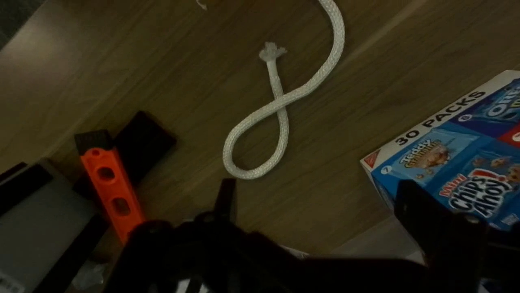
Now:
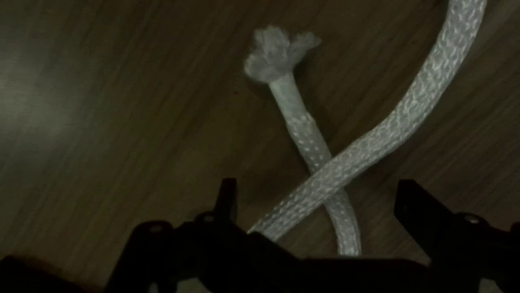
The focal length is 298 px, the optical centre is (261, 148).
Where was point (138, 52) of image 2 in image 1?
[220, 38]
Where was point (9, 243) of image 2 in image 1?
[139, 106]
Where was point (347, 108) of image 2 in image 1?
[293, 78]
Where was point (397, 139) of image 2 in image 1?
[306, 91]
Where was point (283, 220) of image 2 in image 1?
[261, 115]
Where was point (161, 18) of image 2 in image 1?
[232, 28]
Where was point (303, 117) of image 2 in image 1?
[276, 77]
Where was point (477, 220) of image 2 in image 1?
on the gripper
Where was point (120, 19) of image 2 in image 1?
[216, 25]
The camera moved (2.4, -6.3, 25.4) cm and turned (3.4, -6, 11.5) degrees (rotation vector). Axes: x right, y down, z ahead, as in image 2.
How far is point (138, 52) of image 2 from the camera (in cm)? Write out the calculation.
Same point in image 1: (220, 38)
Lens distortion: small
Without the rotation = (220, 38) rotated by (-3.4, 6, -11.5) degrees = (233, 66)
Shift in x = 233 - 138 = 95 px
Pixels from centre = 233 - 261 = -28 px
Depth = (focal length × move right - pixels from centre × move ahead) / shift = (298 × 2.4 - (-28) × 25.4) / 95 = (715.2 - (-711.2)) / 95 = 1426.4 / 95 = 15.0 cm
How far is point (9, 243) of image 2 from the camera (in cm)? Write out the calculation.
Same point in image 1: (139, 106)
Lens distortion: small
Without the rotation = (139, 106) rotated by (-3.4, 6, -11.5) degrees = (170, 146)
Shift in x = 170 - 9 = 161 px
Pixels from centre = 170 - 261 = -91 px
Depth = (focal length × move right - pixels from centre × move ahead) / shift = (298 × 2.4 - (-91) × 25.4) / 161 = (715.2 - (-2311.4)) / 161 = 3026.6 / 161 = 18.8 cm
